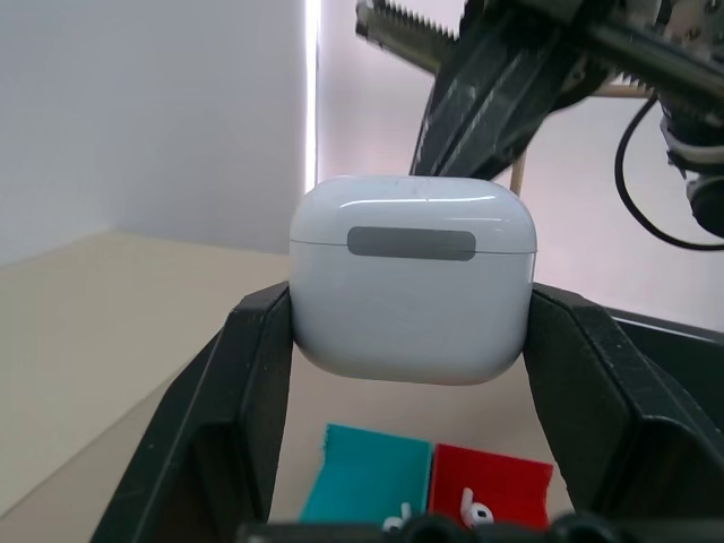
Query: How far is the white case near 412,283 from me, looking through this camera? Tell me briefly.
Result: About 8.7 centimetres.
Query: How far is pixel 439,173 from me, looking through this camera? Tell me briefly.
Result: About 10.5 centimetres.
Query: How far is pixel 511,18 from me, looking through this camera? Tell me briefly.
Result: About 10.8 centimetres.
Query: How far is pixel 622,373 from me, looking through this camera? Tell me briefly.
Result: About 6.4 centimetres.
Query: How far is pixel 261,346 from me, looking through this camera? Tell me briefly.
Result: About 7.3 centimetres.
